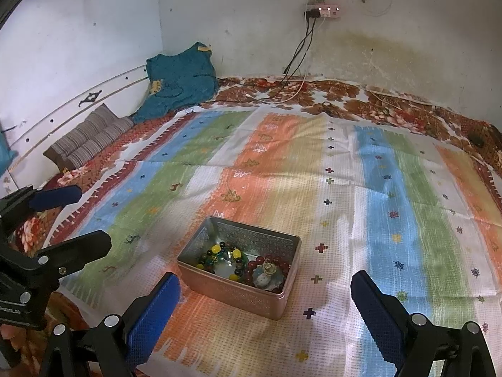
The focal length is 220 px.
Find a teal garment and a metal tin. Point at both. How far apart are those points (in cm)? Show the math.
Teal garment: at (187, 75), depth ≈ 91.5 cm
Metal tin: at (254, 241), depth ≈ 31.3 cm
Offset across the image ≈ 87.3 cm
Depth offset = 91.5 − 31.3 = 60.2 cm
Distance = √(offset across the image² + depth offset²) = √(87.3² + 60.2²) = 106.0 cm
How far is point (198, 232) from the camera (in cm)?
29.6
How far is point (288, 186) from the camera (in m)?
0.46
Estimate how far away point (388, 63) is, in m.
0.75
